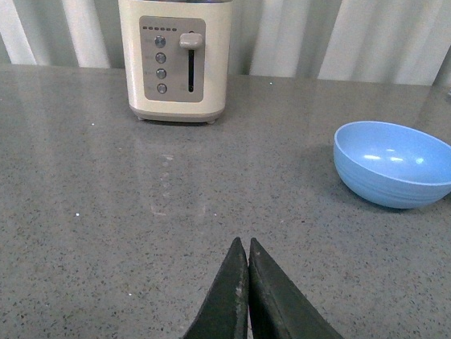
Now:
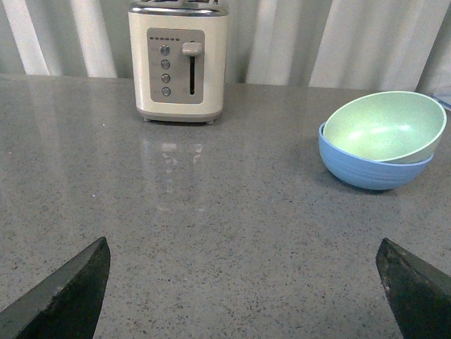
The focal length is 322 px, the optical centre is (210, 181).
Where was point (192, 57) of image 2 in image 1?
[191, 50]
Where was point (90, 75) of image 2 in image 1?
[80, 65]
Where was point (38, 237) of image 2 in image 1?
[9, 269]
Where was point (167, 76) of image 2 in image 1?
[163, 71]
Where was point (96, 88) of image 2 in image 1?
[87, 81]
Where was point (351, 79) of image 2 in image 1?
[364, 71]
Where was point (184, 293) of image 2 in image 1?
out of view
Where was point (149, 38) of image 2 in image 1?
[142, 27]
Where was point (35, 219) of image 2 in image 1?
[8, 245]
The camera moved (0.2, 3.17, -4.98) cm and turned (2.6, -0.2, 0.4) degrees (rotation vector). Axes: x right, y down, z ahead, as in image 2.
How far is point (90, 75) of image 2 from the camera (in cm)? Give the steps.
Same point in image 1: (80, 65)
Lens distortion: small
Without the rotation = (80, 65) rotated by (-2.6, 0.2, -0.4) degrees = (83, 82)
Parallax in x = 83 − 90 = -7 px, too small to triangulate
Depth by eye ≈ 79.0 cm
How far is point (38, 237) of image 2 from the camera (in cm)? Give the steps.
Same point in image 1: (9, 269)
Lens distortion: small
Without the rotation = (9, 269) rotated by (-2.6, 0.2, -0.4) degrees = (8, 286)
Parallax in y = 286 − 237 = 49 px
Pixels from centre = 286 − 181 = 105 px
Depth = (focal length × move down − pixels from centre × move ahead) / parallax = (322 × 3.17 − 105 × (-4.98)) / 49 = (1020.74 − (-522.9)) / 49 = 1543.64 / 49 = 31.5 cm
